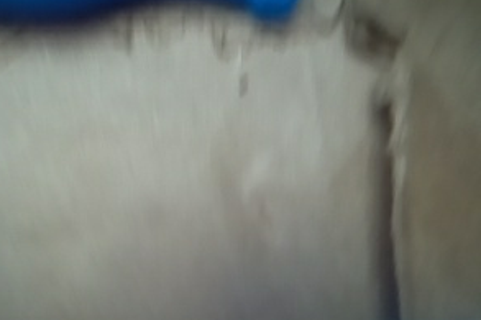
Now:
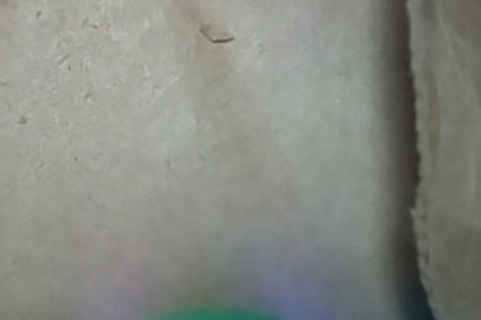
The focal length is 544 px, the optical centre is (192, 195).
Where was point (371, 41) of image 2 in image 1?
[365, 222]
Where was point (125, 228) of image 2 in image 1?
out of view
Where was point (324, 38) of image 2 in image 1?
[331, 223]
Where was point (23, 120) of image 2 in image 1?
[132, 295]
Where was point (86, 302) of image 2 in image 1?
out of view
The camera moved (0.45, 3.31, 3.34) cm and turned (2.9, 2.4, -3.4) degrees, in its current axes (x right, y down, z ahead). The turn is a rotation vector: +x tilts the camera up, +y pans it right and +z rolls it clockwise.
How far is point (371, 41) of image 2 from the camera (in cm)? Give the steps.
Match in image 1: (365, 222)
Lens distortion: small
Corrected for the turn = (365, 222) rotated by (-2.9, -2.4, 3.4) degrees = (338, 259)
Disparity in y = 259 - 41 = 218 px
Pixels from centre = 259 - 195 = 64 px
Depth = (focal length × move down - pixels from centre × move ahead) / disparity = (544 × 3.31 - 64 × 3.34) / 218 = (1800.64 - 213.76) / 218 = 1586.88 / 218 = 7.3 cm
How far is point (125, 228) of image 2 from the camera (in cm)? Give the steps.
Match in image 1: out of view, so can't triangulate
Depth ≈ 6.9 cm
